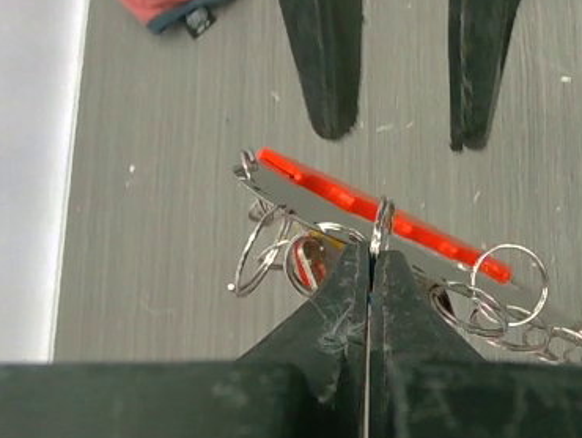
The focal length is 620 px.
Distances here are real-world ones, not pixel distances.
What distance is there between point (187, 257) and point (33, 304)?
236 millimetres

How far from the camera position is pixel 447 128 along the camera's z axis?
543 millimetres

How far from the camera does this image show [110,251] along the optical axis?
0.756m

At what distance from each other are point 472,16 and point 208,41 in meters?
0.664

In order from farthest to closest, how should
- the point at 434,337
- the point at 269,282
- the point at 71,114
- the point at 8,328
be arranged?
the point at 71,114, the point at 8,328, the point at 269,282, the point at 434,337

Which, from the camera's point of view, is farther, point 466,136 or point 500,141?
point 500,141

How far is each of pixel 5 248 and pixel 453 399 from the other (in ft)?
2.671

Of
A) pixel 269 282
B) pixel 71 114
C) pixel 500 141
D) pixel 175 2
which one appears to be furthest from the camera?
pixel 71 114

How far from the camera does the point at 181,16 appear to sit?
72.6cm

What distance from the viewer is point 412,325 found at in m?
0.093

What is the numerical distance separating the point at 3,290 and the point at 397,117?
0.507 m

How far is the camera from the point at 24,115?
79.3 cm

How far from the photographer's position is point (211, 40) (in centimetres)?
71.4

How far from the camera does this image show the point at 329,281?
0.117m

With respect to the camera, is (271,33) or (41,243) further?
(41,243)

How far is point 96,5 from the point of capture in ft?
2.730

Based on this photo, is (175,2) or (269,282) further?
(175,2)

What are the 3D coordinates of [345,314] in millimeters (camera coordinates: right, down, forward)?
(9, 15, 99)

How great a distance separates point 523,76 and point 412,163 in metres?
0.124

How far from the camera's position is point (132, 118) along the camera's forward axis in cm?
76.7

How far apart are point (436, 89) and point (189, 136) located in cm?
29.4

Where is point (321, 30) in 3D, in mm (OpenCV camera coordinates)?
(5, -29, 95)

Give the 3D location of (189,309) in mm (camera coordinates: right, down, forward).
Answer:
(-105, 95, 679)
